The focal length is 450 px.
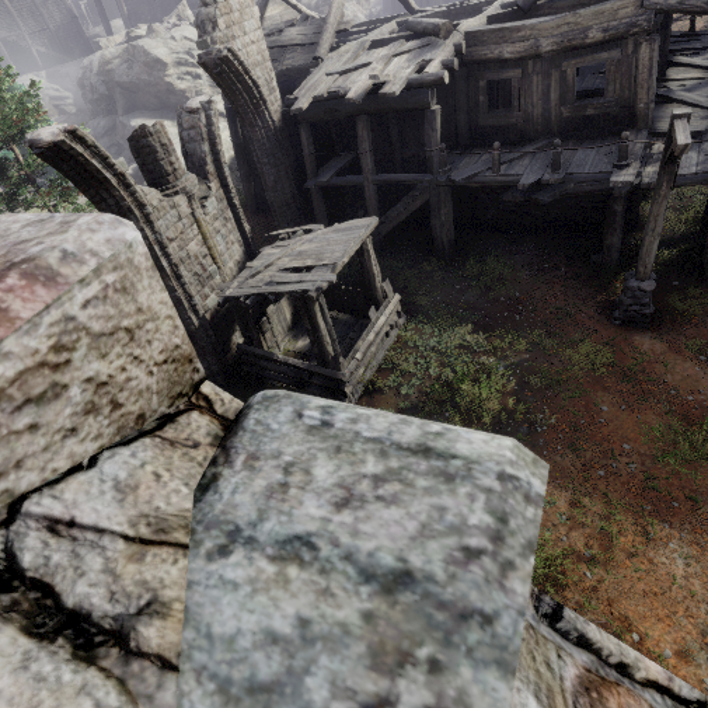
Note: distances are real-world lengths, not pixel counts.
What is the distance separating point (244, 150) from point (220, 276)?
9545mm

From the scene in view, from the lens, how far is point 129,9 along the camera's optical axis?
3966 centimetres

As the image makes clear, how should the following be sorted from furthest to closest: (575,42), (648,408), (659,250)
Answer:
(659,250) > (575,42) > (648,408)

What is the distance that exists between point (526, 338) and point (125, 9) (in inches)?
1883

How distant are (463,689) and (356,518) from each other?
283 millimetres

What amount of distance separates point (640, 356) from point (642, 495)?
3540 mm

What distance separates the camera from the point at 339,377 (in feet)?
34.0

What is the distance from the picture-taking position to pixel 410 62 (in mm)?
12945

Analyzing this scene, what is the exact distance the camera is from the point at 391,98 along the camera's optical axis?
13053 millimetres

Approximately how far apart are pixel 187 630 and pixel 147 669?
0.24ft

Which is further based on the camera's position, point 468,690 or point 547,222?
point 547,222

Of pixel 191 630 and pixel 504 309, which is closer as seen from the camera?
pixel 191 630

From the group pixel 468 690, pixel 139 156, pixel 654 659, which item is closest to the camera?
pixel 468 690

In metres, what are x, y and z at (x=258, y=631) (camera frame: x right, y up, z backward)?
(-0.15, -0.43, -0.68)

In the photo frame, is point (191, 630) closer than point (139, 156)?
Yes

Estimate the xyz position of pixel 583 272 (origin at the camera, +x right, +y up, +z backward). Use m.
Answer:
(6.59, 2.33, -13.34)

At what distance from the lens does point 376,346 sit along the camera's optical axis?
11801mm

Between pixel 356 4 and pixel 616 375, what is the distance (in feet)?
135

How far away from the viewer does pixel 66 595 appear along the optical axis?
67cm

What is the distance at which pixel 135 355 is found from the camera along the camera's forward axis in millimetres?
915

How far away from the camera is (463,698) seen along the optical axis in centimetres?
59

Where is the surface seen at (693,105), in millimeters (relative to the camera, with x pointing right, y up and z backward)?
(9679, 7093, -13494)

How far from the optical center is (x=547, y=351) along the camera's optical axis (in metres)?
11.5
